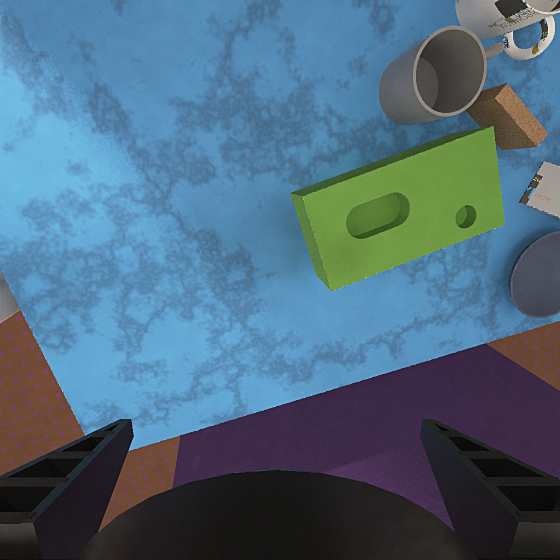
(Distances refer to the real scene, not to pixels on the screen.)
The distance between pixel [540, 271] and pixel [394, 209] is 27.0 centimetres.
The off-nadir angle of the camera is 19°.
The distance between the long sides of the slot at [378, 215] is 3.7 centimetres.
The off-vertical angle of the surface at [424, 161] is 90°.
